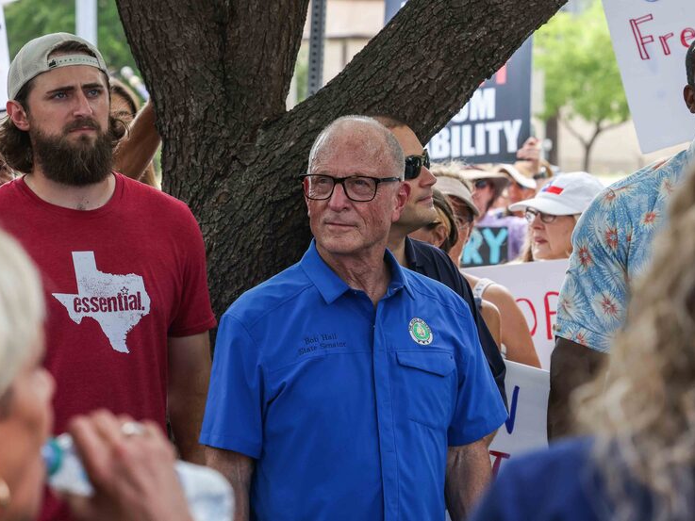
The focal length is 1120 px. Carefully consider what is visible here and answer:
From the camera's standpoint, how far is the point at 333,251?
10.9 ft

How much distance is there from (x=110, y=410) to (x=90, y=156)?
79cm

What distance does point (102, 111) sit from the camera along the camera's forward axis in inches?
145

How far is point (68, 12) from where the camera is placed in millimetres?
27190

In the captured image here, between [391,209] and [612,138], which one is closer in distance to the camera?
[391,209]

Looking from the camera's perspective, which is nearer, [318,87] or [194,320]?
[194,320]

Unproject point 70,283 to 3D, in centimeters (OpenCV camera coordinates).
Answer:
(-81, 7, 325)

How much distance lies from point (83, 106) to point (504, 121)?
4.65 meters

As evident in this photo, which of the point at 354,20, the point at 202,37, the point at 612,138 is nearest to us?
the point at 202,37

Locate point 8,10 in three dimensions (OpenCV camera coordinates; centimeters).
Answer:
(-855, -631, 2810)

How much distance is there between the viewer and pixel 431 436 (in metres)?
3.18

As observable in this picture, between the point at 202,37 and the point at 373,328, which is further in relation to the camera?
the point at 202,37

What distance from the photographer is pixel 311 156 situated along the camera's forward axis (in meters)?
3.52

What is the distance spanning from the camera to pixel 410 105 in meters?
4.15

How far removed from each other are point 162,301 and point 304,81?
27.3m

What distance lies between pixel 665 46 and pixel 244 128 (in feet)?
6.93

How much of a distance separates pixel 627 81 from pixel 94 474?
4284 mm

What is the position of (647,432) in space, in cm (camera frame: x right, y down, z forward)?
(34, 20, 126)

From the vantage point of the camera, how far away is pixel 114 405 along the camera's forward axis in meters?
3.27

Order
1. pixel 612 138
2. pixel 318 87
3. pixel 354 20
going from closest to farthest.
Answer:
1. pixel 318 87
2. pixel 354 20
3. pixel 612 138

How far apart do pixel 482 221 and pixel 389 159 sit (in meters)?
5.48

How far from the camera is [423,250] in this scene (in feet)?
13.9

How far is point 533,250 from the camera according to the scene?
22.9ft
